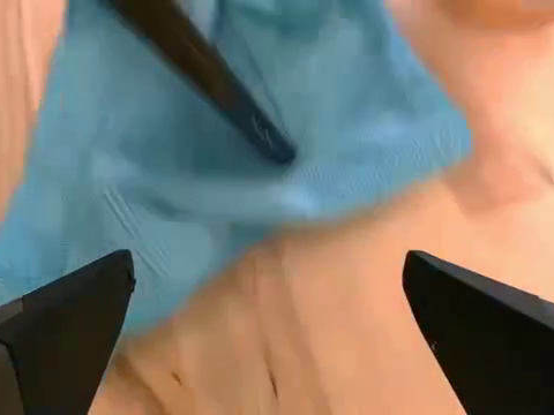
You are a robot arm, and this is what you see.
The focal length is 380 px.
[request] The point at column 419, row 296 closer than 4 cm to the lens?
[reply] No.
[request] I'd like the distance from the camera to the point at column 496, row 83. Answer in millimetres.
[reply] ~208 mm.
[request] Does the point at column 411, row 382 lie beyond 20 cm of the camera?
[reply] No.
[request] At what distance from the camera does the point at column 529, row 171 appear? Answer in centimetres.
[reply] ~18.8 cm.
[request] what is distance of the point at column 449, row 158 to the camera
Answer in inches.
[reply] ~7.5 in.
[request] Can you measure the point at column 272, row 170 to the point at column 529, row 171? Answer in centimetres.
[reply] ~12.2 cm.
